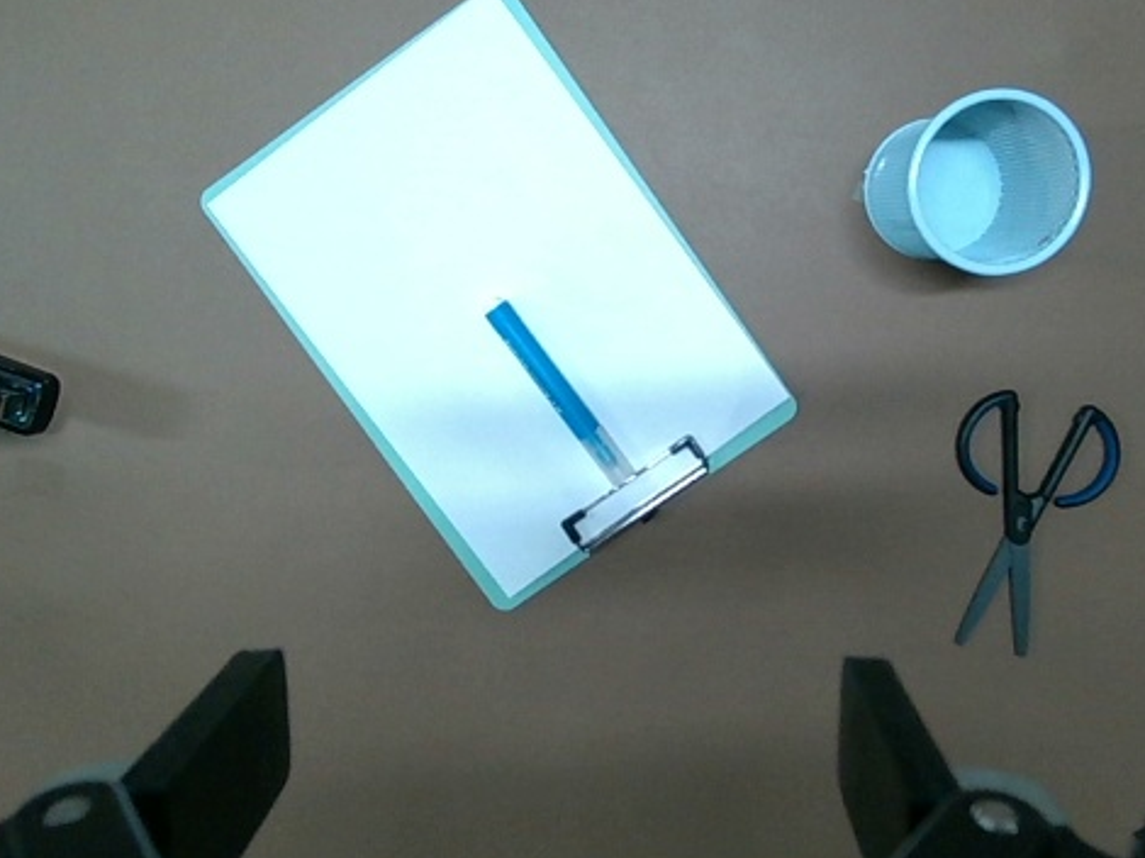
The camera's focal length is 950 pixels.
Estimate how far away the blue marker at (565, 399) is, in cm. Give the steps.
Physical size ≈ 12.9 cm
Opposite edges: (496, 308), (627, 481)
Apparent size = sqrt((627 - 496)^2 + (481 - 308)^2) = 217 px
Depth = focal length * physical size / apparent size = 950 * 12.9 / 217 = 56.5 cm
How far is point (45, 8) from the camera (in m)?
0.547
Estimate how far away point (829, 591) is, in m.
0.574
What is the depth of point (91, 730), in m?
0.587
